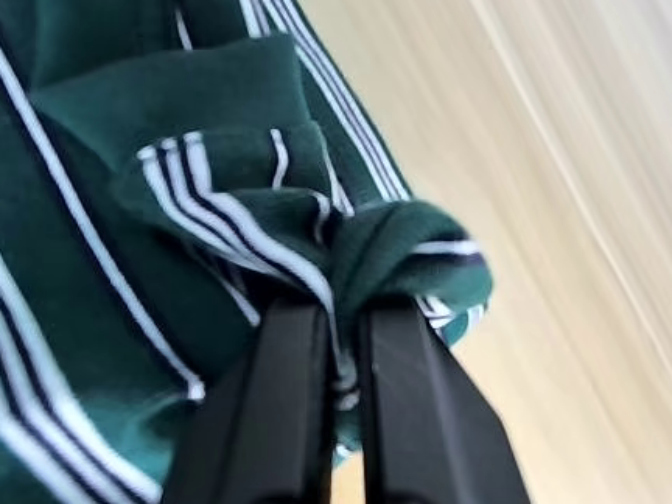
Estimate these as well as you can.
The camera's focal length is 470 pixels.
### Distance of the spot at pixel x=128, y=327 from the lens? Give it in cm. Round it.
11 centimeters

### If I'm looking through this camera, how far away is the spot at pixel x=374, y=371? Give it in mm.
66 millimeters

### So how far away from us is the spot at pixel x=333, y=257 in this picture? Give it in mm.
82 millimeters

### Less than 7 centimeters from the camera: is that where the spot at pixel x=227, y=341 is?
no

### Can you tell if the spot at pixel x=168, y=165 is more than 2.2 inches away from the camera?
yes

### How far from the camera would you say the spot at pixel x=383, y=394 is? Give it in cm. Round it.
6 centimeters

